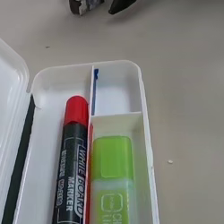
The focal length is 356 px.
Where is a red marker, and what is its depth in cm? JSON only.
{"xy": [67, 181], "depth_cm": 21.7}
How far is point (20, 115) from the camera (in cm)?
24.8
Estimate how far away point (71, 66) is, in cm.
28.8
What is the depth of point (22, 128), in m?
0.24
